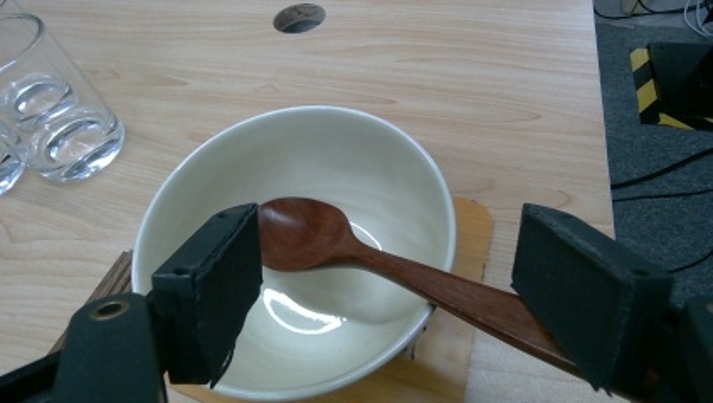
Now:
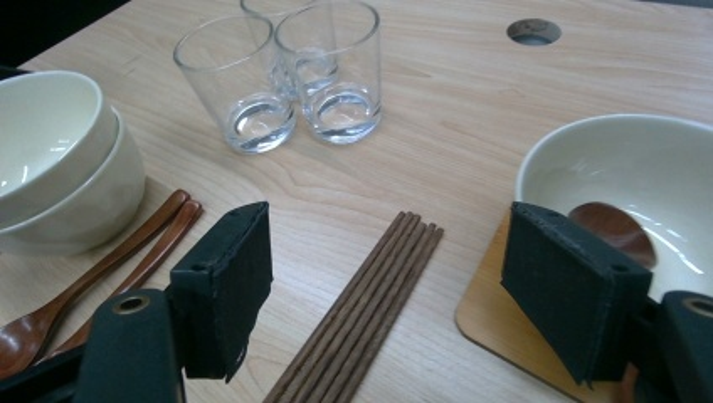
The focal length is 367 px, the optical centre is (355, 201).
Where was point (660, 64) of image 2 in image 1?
[409, 37]
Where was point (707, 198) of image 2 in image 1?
[381, 184]
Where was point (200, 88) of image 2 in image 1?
out of view
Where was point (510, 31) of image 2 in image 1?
[281, 19]
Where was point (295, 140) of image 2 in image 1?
[22, 186]
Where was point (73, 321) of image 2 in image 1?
out of view
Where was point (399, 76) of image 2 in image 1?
[153, 88]
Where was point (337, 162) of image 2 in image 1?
[67, 203]
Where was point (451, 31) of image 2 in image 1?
[217, 28]
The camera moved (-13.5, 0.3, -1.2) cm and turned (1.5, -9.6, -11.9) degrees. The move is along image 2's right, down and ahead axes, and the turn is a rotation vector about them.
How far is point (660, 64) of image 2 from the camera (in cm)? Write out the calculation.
Same point in image 1: (409, 37)
Lens distortion: small
Without the rotation = (409, 37) rotated by (-1.5, 9.6, 11.9) degrees = (506, 62)
Shift in x = 506 - 660 = -154 px
Pixels from centre = 506 - 355 = 151 px
Depth = (focal length · move right - pixels from centre · move ahead) / shift = (367 · (-13.5) - 151 · (-1.2)) / (-154) = (-4954.5 - (-181.2)) / (-154) = -4773.3 / (-154) = 31.0 cm
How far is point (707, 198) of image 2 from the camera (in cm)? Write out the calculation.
Same point in image 1: (381, 184)
Lens distortion: small
Without the rotation = (381, 184) rotated by (-1.5, 9.6, 11.9) degrees = (446, 206)
Shift in x = 446 - 707 = -261 px
Pixels from centre = 446 - 355 = 91 px
Depth = (focal length · move right - pixels from centre · move ahead) / shift = (367 · (-13.5) - 91 · (-1.2)) / (-261) = (-4954.5 - (-109.2)) / (-261) = -4845.3 / (-261) = 18.6 cm
